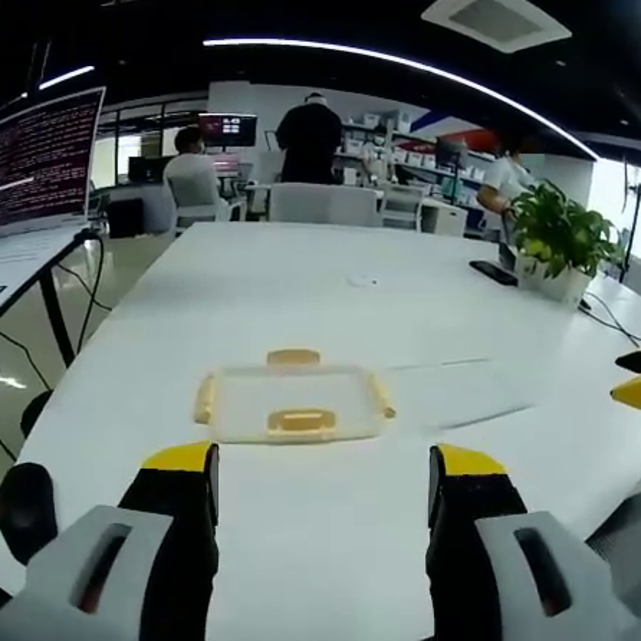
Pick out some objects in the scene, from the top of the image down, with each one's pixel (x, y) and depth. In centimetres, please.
- wall-mounted monitor: [219, 130], 270.1 cm
- white office chair: [268, 168], 320.0 cm
- white office chair: [289, 201], 115.3 cm
- white office chair: [194, 204], 211.7 cm
- white office chair: [401, 206], 314.8 cm
- green potted plant: [562, 245], 62.8 cm
- black smartphone: [489, 269], 82.4 cm
- clear plastic container lid: [286, 403], 30.7 cm

